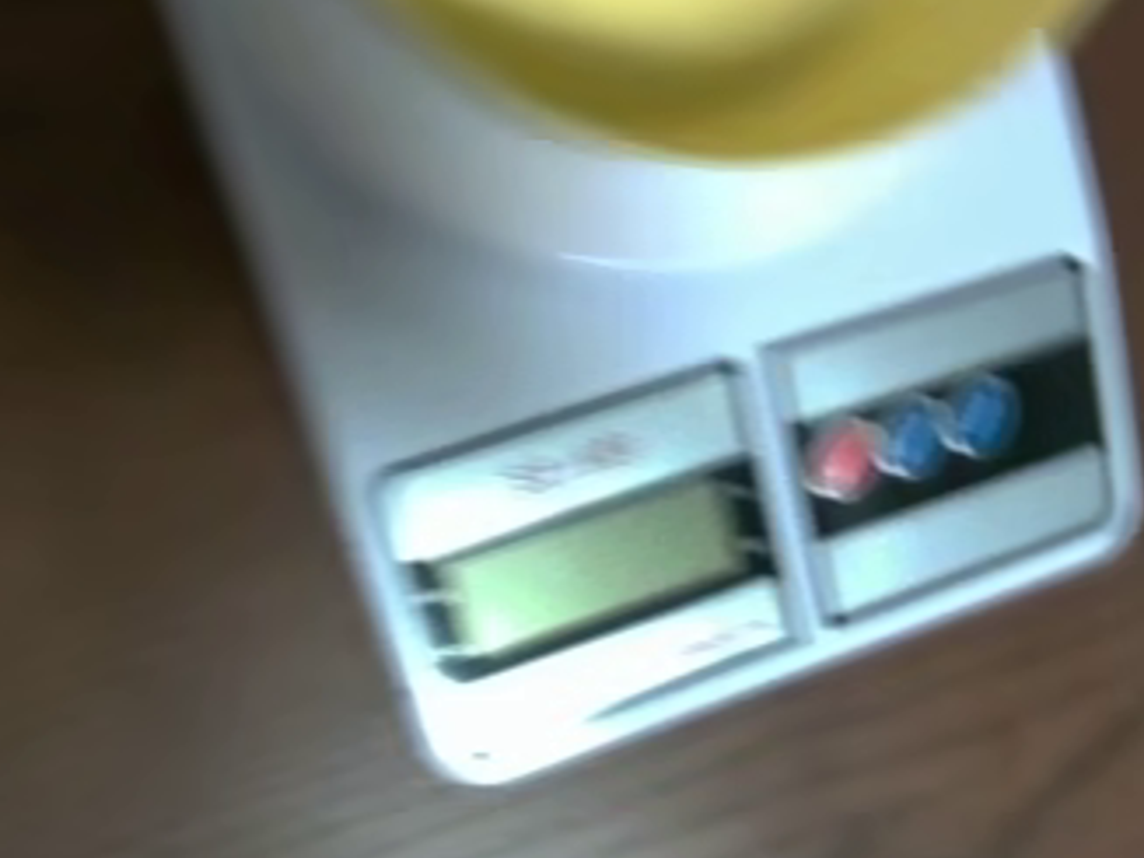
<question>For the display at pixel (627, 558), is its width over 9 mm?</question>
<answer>yep</answer>
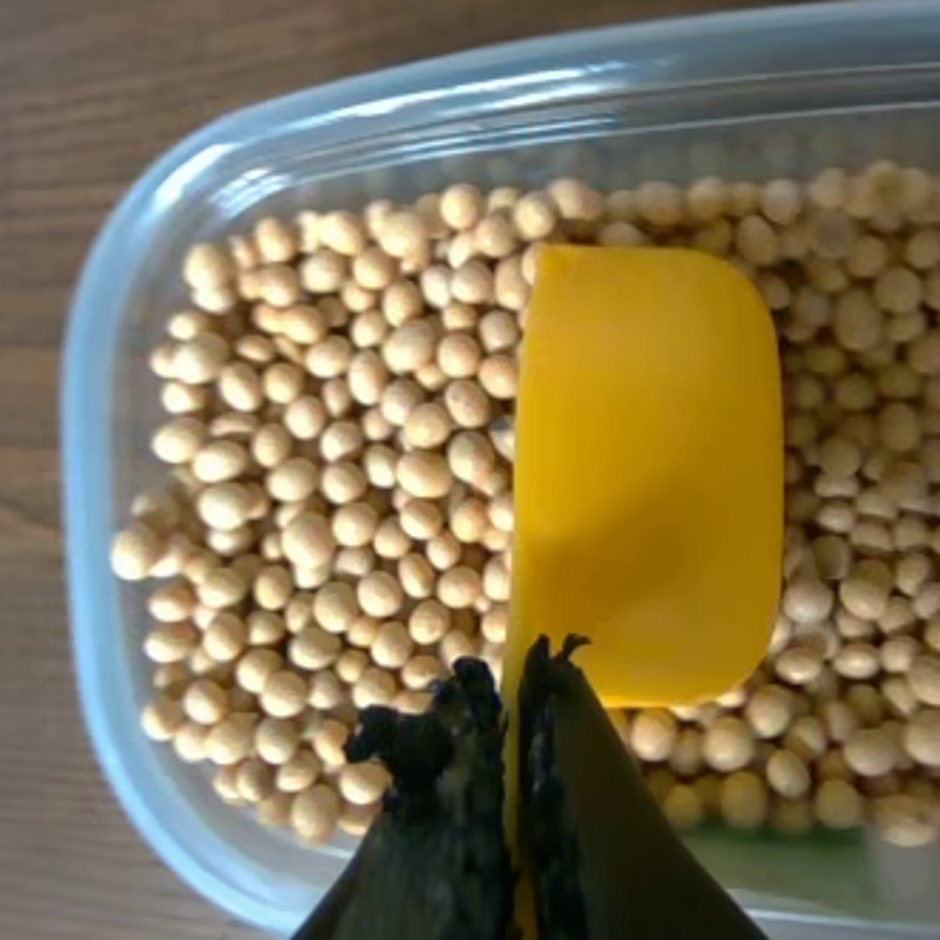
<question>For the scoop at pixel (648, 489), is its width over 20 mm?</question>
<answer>yep</answer>
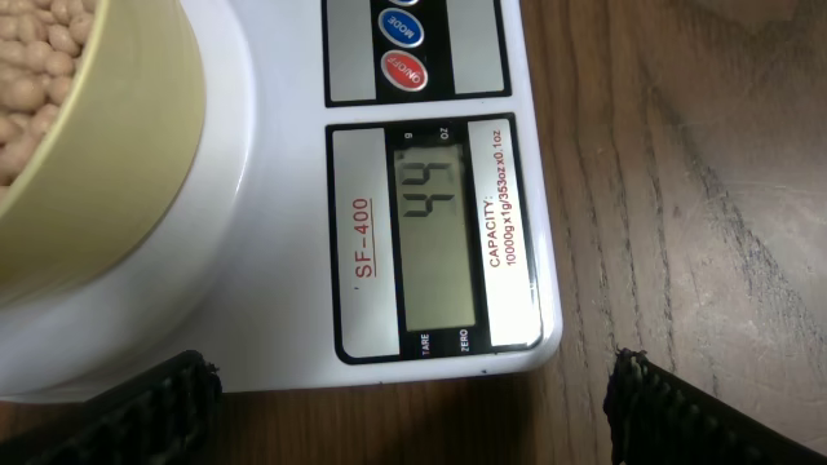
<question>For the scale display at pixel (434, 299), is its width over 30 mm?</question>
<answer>yep</answer>
